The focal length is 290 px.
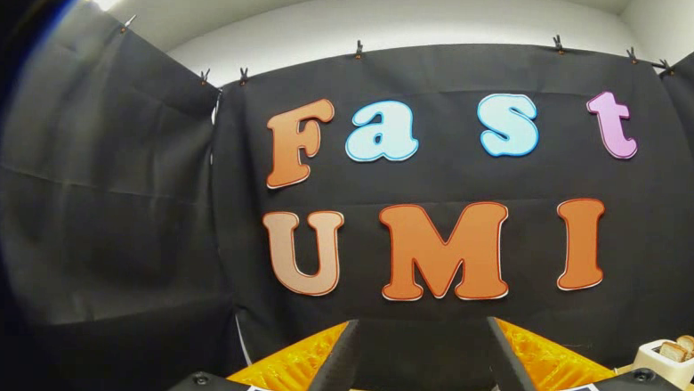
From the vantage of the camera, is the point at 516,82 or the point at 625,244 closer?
the point at 625,244

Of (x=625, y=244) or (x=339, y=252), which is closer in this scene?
(x=625, y=244)

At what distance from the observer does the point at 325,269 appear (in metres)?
0.907

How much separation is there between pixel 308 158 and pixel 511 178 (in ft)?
2.216

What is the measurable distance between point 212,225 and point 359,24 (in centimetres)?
136.7

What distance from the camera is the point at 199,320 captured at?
849mm

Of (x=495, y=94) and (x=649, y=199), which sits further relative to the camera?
(x=495, y=94)

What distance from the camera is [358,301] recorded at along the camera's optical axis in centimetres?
84.5

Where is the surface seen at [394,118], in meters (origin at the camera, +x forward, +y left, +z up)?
(0.895, -0.147, 0.290)

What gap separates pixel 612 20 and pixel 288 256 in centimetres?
241.7

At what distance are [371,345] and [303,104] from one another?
0.998 metres

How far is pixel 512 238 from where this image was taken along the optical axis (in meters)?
0.666

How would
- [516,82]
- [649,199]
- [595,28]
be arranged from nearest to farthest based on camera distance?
1. [649,199]
2. [516,82]
3. [595,28]

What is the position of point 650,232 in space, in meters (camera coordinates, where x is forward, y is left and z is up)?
(0.417, -0.785, -0.112)

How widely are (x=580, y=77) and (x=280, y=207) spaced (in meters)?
1.197

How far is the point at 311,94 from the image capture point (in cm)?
104.7

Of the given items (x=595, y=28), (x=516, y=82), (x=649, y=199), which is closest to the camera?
(x=649, y=199)

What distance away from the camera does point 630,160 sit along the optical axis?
19.71 inches

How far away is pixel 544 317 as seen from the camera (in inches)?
21.97

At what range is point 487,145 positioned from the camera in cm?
75.2

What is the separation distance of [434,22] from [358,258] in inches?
54.56

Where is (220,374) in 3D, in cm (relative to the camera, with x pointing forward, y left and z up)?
(86.0, 58.3, -78.9)

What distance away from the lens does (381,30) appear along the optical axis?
1.296m
